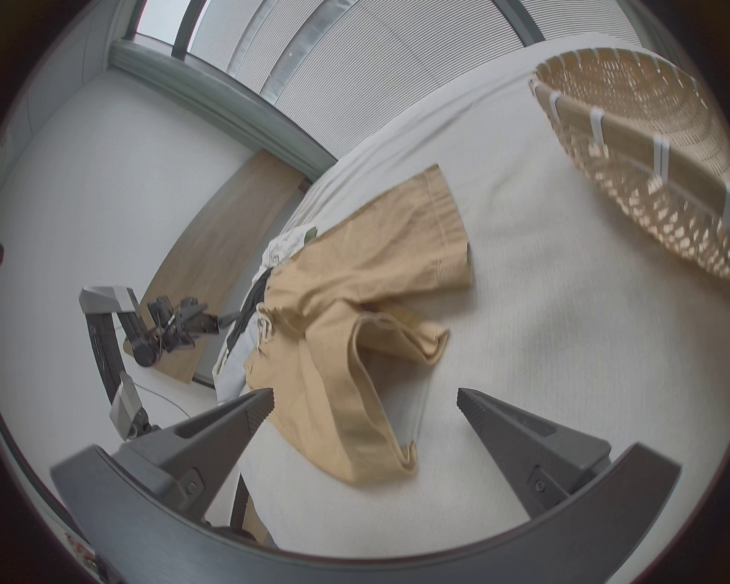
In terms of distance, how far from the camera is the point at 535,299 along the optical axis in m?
0.10

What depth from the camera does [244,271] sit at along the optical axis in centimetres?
100.7

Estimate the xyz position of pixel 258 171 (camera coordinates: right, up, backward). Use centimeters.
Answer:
(-70.7, 80.5, -109.1)

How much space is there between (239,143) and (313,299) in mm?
1631

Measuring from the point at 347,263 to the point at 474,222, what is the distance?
0.629ft

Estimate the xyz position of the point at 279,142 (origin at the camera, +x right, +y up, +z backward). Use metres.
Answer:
(-0.567, 0.991, -1.049)

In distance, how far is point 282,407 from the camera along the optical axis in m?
0.24

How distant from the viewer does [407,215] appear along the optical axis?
0.24 meters

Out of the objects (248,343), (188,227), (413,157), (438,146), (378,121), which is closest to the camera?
(438,146)

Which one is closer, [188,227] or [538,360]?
[538,360]

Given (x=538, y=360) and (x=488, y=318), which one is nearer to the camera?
(x=538, y=360)

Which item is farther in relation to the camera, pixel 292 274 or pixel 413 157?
pixel 292 274

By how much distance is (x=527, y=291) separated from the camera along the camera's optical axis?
0.341ft

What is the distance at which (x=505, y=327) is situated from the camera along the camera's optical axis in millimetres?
106

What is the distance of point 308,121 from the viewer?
101.2 centimetres

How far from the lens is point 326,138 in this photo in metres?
1.10

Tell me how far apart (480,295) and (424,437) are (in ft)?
0.34

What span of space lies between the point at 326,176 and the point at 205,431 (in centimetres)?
126.2

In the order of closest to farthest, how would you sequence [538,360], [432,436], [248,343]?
1. [538,360]
2. [432,436]
3. [248,343]

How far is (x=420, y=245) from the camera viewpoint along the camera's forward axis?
0.20 m

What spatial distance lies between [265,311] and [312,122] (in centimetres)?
130.3

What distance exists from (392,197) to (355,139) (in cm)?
112.8

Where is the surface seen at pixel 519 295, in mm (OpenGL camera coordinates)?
(100, -2, -107)
